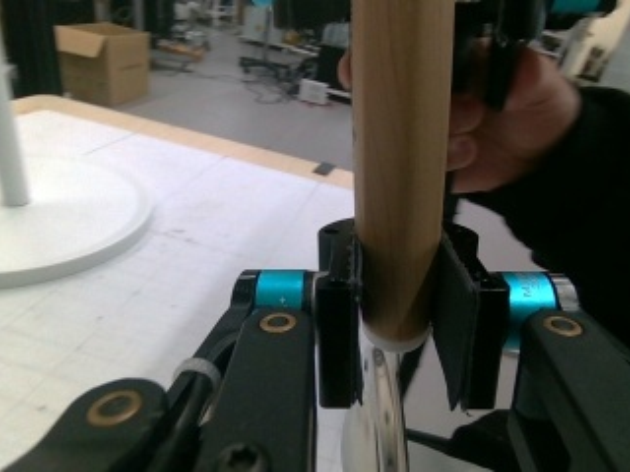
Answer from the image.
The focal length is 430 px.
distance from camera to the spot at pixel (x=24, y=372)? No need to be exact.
Approx. 10 in.
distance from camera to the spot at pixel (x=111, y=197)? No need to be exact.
Approx. 16 in.
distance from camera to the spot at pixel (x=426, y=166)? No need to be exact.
Approx. 3 in.
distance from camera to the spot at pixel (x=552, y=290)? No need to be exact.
Approx. 3 in.
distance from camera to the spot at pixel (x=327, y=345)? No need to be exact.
Approx. 3 in.
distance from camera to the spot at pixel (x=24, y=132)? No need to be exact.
Approx. 21 in.
